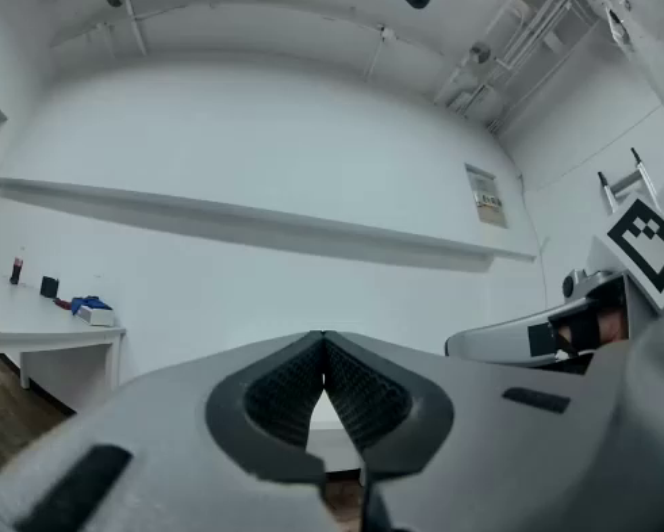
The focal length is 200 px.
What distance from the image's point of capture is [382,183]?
1171mm

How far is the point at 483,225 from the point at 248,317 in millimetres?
1703

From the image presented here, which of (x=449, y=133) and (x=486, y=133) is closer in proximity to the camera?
(x=449, y=133)

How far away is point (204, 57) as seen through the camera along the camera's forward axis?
3.562ft

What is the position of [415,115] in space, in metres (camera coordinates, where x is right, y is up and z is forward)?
(0.795, 1.340, 1.486)

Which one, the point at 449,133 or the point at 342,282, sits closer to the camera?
the point at 342,282

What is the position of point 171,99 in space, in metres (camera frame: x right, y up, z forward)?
(-1.187, 1.177, 0.926)

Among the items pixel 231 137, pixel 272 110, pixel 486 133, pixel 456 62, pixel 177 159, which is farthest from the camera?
pixel 486 133

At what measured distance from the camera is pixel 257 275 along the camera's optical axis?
3.393 ft

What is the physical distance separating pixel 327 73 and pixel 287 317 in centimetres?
203.8

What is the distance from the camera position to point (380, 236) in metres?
1.177

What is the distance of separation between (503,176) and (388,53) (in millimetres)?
1702

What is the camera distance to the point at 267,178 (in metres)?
0.990

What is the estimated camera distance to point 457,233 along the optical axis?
48.96 inches

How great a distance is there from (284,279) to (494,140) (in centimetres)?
284.4

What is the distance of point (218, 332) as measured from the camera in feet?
3.055

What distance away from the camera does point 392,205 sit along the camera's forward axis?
1153 mm

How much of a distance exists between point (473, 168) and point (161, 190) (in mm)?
2353

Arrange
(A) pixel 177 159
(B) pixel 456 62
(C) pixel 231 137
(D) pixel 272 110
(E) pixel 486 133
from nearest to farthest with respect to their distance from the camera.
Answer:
(A) pixel 177 159
(C) pixel 231 137
(D) pixel 272 110
(B) pixel 456 62
(E) pixel 486 133

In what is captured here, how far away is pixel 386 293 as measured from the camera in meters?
1.191

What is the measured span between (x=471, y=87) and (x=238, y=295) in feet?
9.505

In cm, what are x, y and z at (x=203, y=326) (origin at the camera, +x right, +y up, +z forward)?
(-63.4, -32.4, 91.6)
